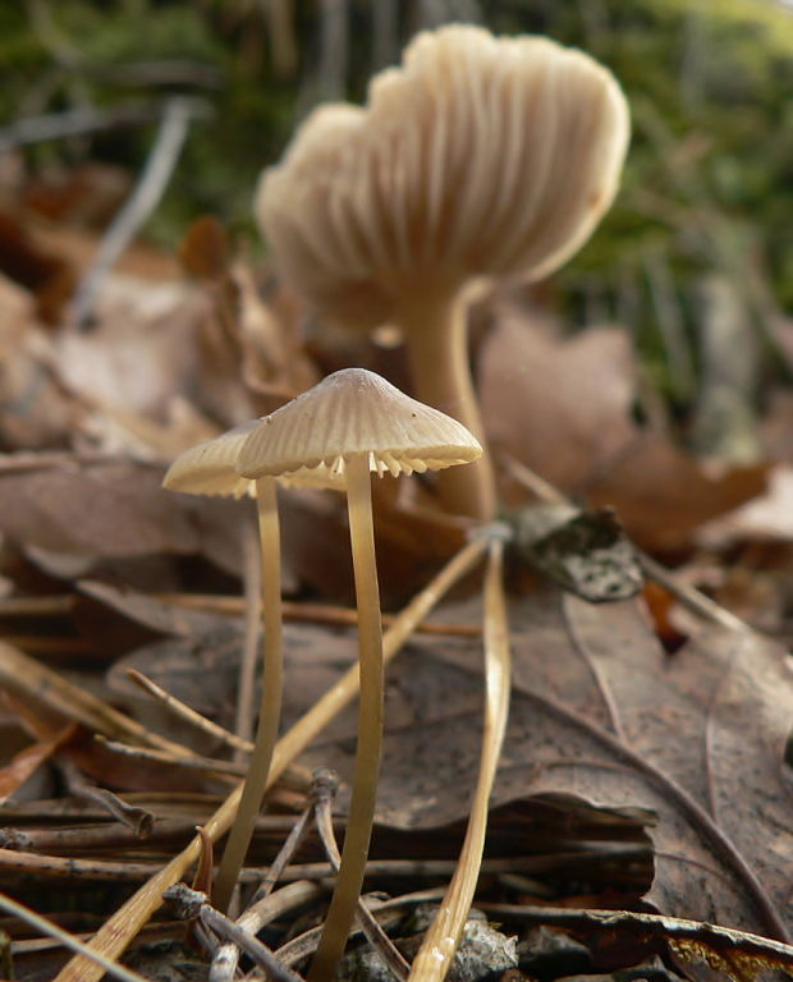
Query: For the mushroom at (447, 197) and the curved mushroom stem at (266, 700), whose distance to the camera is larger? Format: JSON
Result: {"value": "mushroom"}
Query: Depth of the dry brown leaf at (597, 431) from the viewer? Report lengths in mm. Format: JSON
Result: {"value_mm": 128}
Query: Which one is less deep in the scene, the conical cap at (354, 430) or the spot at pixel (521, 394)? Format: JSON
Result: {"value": "conical cap at (354, 430)"}
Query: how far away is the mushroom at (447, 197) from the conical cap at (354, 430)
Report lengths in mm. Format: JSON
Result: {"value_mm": 54}
